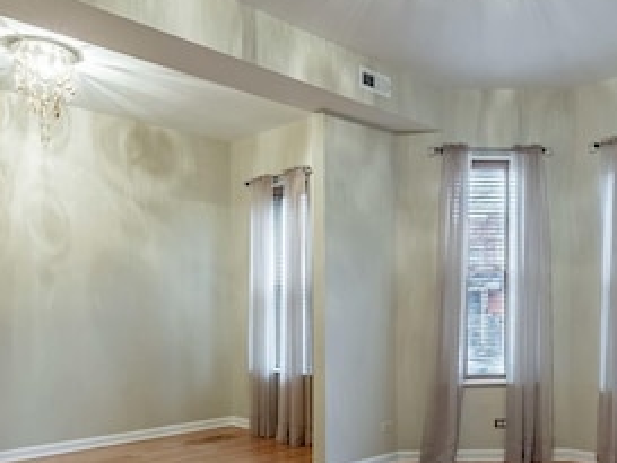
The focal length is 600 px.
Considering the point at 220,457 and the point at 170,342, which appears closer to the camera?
the point at 220,457

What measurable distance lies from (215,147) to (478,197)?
3.09m

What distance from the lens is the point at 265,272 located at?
6214mm

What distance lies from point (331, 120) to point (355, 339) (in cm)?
170

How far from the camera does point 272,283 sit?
20.2ft

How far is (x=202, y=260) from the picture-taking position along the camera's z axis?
661 centimetres

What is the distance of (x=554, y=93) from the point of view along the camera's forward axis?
5.14m

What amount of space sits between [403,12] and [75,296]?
12.4 ft

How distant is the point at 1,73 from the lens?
4.98 metres

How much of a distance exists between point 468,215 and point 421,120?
0.87 meters

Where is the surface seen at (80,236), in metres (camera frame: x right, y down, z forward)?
(-2.08, 0.09, 5.69)

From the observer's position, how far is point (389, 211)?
507 centimetres

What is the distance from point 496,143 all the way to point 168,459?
12.8ft

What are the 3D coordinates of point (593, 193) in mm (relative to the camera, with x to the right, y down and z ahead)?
(2349, -291, 4869)

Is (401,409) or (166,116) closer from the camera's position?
(401,409)

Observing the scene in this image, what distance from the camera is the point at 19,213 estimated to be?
5.36 m

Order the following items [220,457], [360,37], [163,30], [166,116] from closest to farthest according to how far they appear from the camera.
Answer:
1. [163,30]
2. [360,37]
3. [220,457]
4. [166,116]

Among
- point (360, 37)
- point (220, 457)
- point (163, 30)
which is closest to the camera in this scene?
point (163, 30)

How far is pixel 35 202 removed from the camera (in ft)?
17.9

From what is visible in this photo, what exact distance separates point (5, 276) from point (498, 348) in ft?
13.8

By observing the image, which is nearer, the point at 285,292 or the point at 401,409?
the point at 401,409

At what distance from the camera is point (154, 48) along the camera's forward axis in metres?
3.64

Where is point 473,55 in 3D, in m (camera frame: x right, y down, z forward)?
(1.20, -1.22, 4.45)
